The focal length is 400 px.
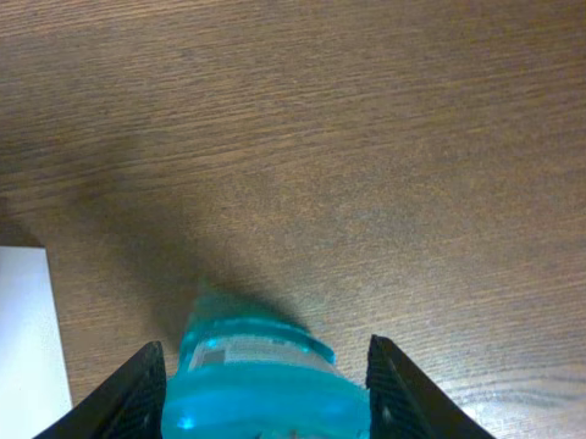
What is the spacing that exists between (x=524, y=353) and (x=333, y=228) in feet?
0.440

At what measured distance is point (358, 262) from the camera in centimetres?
23.7

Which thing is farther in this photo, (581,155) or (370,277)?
(581,155)

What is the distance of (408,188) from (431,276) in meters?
0.054

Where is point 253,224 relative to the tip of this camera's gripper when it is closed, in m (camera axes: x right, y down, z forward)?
(-0.013, -0.031, 0.135)

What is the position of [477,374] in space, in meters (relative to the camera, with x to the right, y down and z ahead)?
(0.107, 0.091, 0.241)

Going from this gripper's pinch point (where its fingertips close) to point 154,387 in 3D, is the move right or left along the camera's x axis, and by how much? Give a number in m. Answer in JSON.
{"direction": "left", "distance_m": 0.020}

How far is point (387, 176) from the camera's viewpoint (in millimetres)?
244

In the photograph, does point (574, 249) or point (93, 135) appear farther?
point (574, 249)

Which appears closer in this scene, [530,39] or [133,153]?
[133,153]

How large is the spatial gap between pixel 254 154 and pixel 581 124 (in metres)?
0.207

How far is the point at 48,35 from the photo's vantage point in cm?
22.0

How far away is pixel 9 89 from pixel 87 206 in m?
0.084

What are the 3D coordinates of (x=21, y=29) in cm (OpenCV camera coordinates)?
(-16.2, -11.3, 21.8)

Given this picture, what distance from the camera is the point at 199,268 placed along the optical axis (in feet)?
0.729

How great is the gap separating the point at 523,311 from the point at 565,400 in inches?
2.21

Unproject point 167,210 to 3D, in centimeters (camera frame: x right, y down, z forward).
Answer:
(-7.2, -0.5, 22.2)

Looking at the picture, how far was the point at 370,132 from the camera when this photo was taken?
0.245 metres

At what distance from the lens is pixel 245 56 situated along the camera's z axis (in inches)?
9.35

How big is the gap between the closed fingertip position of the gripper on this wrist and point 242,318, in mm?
133

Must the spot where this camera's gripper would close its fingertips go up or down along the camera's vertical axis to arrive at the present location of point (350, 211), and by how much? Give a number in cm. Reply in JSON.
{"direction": "up", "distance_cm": 3.9}

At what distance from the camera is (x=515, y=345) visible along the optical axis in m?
0.246

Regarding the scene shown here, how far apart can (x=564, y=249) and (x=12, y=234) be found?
1.069 ft

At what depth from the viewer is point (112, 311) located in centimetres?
21.3

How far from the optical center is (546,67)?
0.266 m
